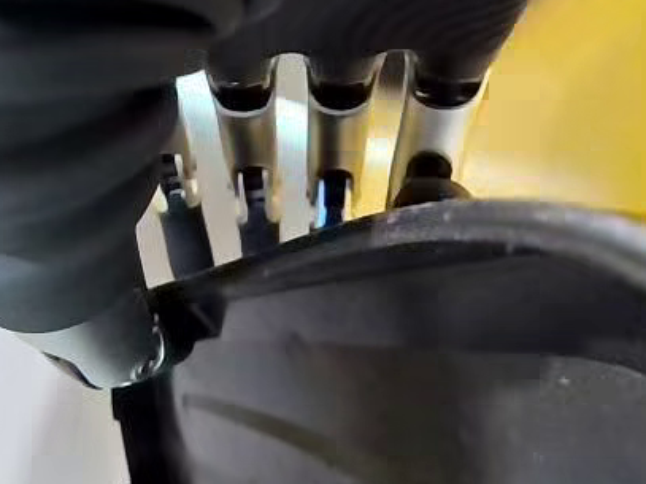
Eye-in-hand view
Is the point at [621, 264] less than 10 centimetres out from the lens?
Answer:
Yes
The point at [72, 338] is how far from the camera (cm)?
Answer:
8.7 centimetres
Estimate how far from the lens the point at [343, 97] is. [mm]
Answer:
114 millimetres
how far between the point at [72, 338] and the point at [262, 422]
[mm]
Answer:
49 millimetres
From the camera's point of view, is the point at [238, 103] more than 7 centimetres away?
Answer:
Yes
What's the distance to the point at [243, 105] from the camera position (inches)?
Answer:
5.0 inches
